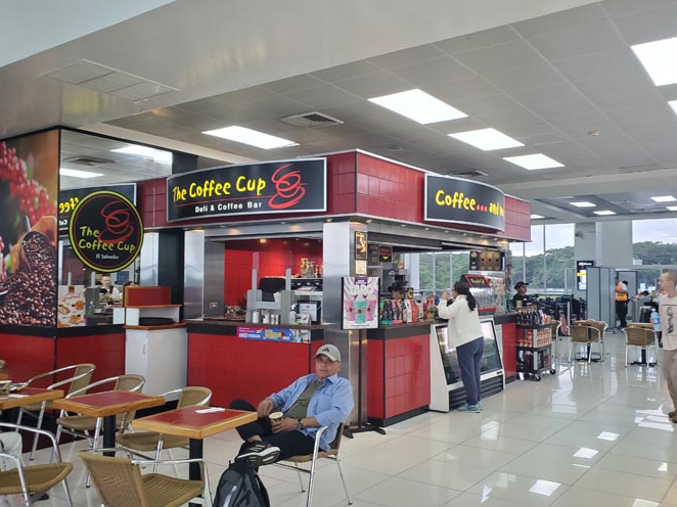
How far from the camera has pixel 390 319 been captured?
6.62 m

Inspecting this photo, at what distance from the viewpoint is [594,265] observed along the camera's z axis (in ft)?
64.6

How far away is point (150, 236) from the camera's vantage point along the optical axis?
933 cm

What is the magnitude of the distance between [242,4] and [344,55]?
998 millimetres

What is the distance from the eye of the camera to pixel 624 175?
36.1 feet

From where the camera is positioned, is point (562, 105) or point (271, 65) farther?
point (562, 105)

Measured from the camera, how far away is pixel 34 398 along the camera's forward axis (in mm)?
4111

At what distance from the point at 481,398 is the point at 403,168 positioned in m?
3.01

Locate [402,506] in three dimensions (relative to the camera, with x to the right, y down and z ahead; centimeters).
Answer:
(43, 171, 404)

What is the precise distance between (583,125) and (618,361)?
5.36 metres

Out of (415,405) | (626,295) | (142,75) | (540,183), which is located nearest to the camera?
(142,75)

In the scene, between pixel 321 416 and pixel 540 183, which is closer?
pixel 321 416

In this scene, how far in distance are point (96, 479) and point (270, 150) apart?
23.1ft

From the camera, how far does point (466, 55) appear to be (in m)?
5.54

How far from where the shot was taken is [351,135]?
8.45m

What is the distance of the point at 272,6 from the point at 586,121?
540cm

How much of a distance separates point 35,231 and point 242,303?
4.37m

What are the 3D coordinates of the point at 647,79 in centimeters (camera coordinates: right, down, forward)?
(312, -176, 612)

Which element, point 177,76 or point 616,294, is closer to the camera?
point 177,76

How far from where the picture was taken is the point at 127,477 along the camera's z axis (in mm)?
2737

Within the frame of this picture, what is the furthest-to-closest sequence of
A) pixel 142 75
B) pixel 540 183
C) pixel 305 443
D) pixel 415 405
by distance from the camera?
pixel 540 183, pixel 415 405, pixel 142 75, pixel 305 443

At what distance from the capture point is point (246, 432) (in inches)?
153

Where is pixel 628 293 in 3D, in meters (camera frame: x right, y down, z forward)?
(8.69, 1.21, 18.11)
